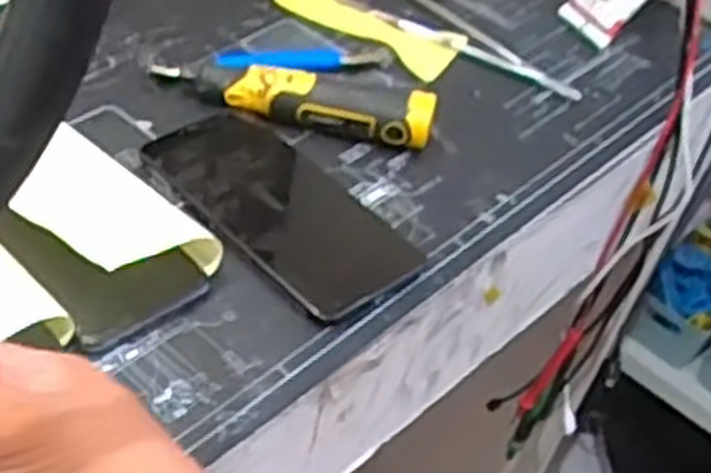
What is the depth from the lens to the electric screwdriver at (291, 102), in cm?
54.6
